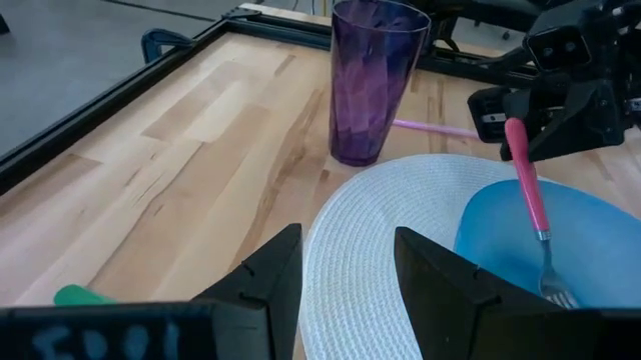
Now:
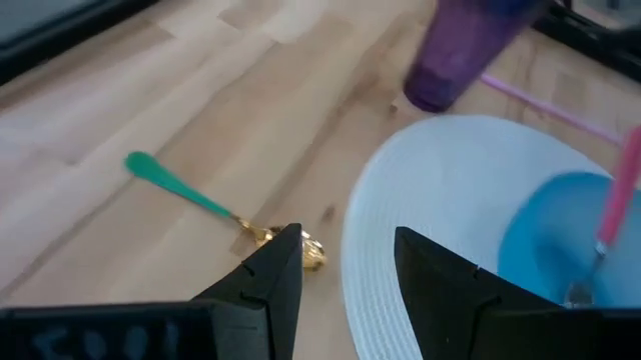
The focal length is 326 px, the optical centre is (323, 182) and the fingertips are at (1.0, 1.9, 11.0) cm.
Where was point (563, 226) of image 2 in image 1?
[505, 232]
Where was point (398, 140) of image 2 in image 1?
[336, 199]
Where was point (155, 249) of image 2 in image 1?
out of view
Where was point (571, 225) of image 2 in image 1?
[512, 229]
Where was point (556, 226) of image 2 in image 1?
[500, 234]
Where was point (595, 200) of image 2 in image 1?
[519, 200]
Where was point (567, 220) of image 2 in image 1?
[506, 226]
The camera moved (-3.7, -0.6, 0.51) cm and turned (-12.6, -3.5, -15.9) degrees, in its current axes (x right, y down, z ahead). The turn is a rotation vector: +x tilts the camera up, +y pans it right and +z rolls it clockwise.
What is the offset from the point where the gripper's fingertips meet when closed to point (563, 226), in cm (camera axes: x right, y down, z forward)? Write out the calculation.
Match in image 1: (505, 232)
Lens distortion: small
Corrected for the turn = (505, 232) rotated by (12.6, 3.5, 15.9) degrees = (515, 212)
Parallax in x = 515 - 563 = -48 px
Pixels from centre = 515 - 323 = 192 px
Depth = (focal length × move right - pixels from centre × move ahead) / parallax = (326 × (-3.7) - 192 × 0.51) / (-48) = (-1206.2 - 97.92) / (-48) = -1304.12 / (-48) = 27.2 cm
Right of the camera ≈ 20.3 cm
Down from the camera ≈ 3.7 cm
Offset = (right, down, depth) - fingertips = (20.3, 3.7, 27.2) - (1.0, 1.9, 11.0) = (19.3, 1.8, 16.2) cm
Between the fingers? no
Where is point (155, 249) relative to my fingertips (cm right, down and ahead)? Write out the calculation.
Match in image 1: out of view, so can't triangulate
Estimated depth ≈ 22.3 cm
Right of the camera = (x - centre x) × depth / focal length = (155 - 323) × 22.3 / 326 = -11.5 cm
Down from the camera = (y - centre y) × depth / focal length = (249 - 182) × 22.3 / 326 = 4.6 cm
Offset = (right, down, depth) - fingertips = (-11.5, 4.6, 22.3) - (1.0, 1.9, 11.0) = (-12.5, 2.7, 11.3) cm
Between the fingers? no
